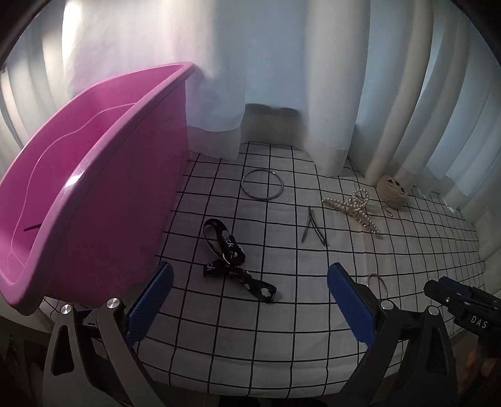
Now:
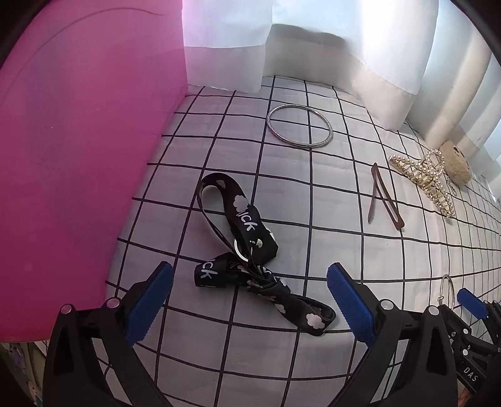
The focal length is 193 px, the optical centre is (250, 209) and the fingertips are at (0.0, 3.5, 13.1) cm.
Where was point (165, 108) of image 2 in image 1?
[176, 172]
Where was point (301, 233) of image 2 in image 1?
[258, 249]
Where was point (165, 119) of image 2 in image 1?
[177, 180]
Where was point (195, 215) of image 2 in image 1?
[201, 241]
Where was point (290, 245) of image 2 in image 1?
[252, 256]
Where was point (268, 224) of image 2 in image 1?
[240, 245]
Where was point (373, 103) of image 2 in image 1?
[317, 159]
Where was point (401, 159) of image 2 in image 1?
[330, 199]
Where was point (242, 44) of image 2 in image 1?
[224, 129]
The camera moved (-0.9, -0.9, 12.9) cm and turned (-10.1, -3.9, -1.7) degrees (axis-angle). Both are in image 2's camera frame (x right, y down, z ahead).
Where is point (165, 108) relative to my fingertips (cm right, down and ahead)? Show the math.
Match in image 1: (176, 172)
Lens distortion: too large to triangulate
Depth ≈ 16.9 cm
Right of the camera ≈ -9.0 cm
Down from the camera ≈ -10.6 cm
Offset = (right, down, depth) - fingertips = (-9.0, -10.6, 16.9) - (0.0, 3.5, 13.1) = (-9.0, -14.1, 3.8) cm
Between the fingers? no
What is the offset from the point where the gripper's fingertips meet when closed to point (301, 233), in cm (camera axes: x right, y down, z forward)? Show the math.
Match in image 1: (258, 249)
Lens distortion: small
Without the rotation = (258, 249) rotated by (10.1, 3.9, 1.7) degrees = (270, 215)
Parallax in x = 270 - 301 = -31 px
Pixels from centre = 270 - 250 = 20 px
Depth = (focal length × move right - pixels from centre × move ahead) / parallax = (193 × (-0.9) - 20 × 12.9) / (-31) = (-173.7 - 258) / (-31) = -431.7 / (-31) = 13.9 cm
Right of the camera = (x - centre x) × depth / focal length = (301 - 250) × 13.9 / 193 = 3.7 cm
Down from the camera = (y - centre y) × depth / focal length = (233 - 209) × 13.9 / 193 = 1.7 cm
Offset = (right, down, depth) - fingertips = (3.7, 1.7, 13.9) - (0.0, 3.5, 13.1) = (3.7, -1.8, 0.8) cm
Between the fingers? maybe
